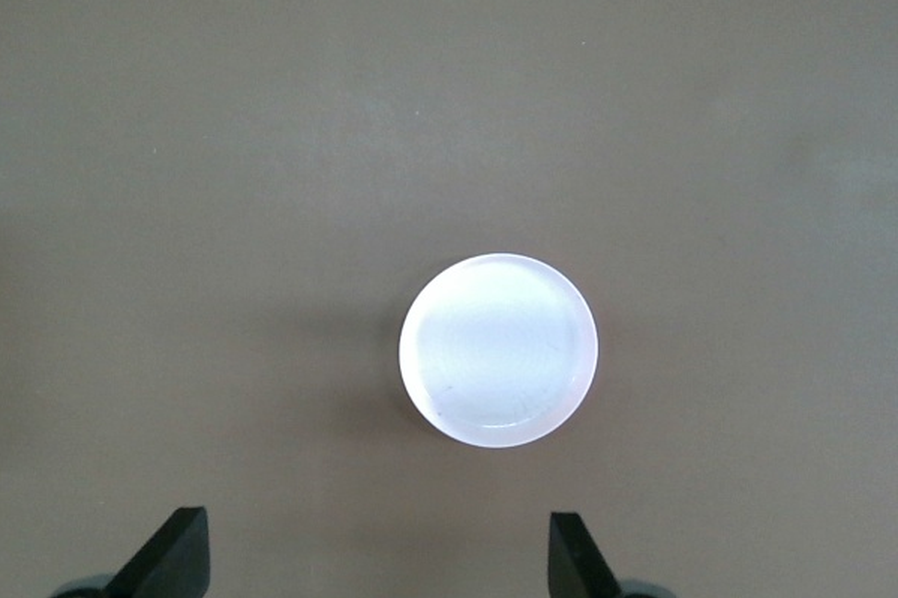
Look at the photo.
Along the approach axis only, how far from the fingertips to the white plate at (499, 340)?
Roughly 39.0 cm.

I need to line up with the white plate. How far sideways?
Maybe 8.9 cm to the right.

